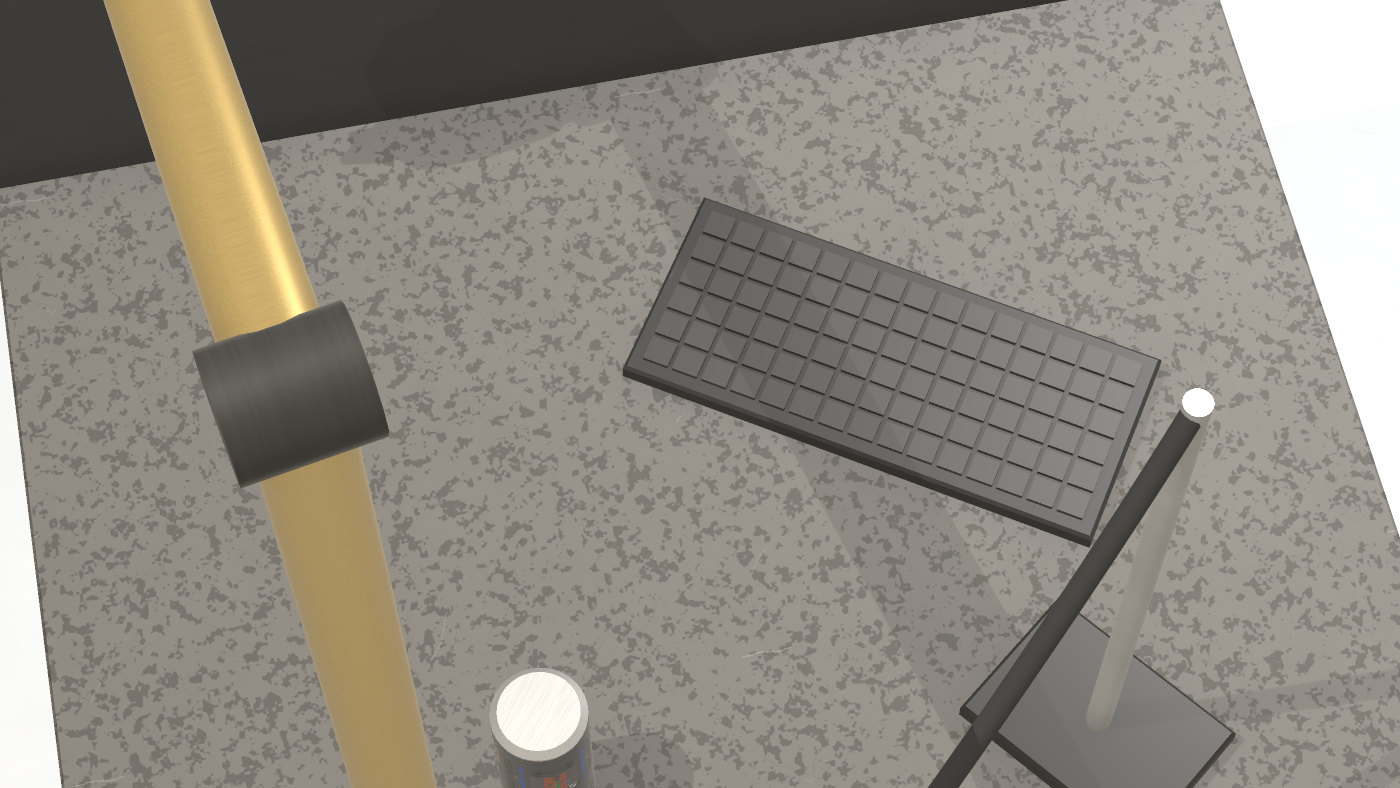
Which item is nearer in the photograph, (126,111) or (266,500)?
(266,500)

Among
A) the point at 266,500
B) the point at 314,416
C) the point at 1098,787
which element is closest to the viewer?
the point at 314,416

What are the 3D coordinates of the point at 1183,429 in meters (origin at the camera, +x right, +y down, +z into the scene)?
(0.222, 0.016, 1.434)

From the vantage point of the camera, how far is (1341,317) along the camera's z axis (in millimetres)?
2909

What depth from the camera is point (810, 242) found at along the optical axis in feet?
6.35

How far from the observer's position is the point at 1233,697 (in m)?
1.82

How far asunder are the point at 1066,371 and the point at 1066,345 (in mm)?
18

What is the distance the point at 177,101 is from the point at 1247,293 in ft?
3.00

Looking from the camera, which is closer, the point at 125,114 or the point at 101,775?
the point at 101,775

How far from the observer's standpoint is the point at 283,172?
1.98 metres

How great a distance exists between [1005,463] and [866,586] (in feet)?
0.37

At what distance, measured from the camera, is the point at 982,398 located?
1.89 metres

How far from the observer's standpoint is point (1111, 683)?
5.660 ft

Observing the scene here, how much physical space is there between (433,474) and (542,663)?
14.0cm

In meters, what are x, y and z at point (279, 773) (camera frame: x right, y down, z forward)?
(-0.242, 0.218, 1.797)

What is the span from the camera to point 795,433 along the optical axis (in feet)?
6.17

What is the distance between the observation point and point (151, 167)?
6.490ft

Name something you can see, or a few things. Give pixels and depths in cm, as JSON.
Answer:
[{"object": "keyboard", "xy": [894, 370], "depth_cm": 189.4}]
